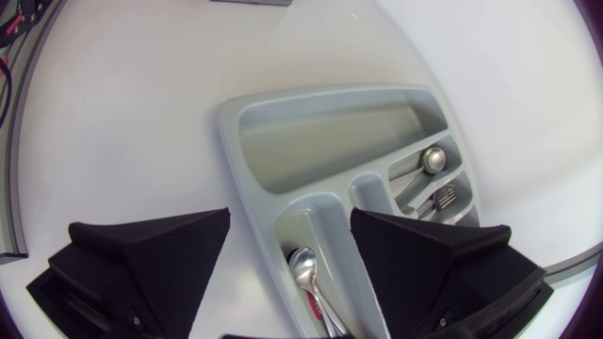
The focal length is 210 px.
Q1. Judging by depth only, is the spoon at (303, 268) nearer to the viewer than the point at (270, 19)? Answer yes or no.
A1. yes

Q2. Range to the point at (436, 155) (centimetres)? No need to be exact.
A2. 30 cm

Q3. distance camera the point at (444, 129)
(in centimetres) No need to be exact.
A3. 29 cm

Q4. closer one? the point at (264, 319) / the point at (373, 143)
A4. the point at (264, 319)

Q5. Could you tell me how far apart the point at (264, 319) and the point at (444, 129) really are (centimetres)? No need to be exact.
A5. 37 cm

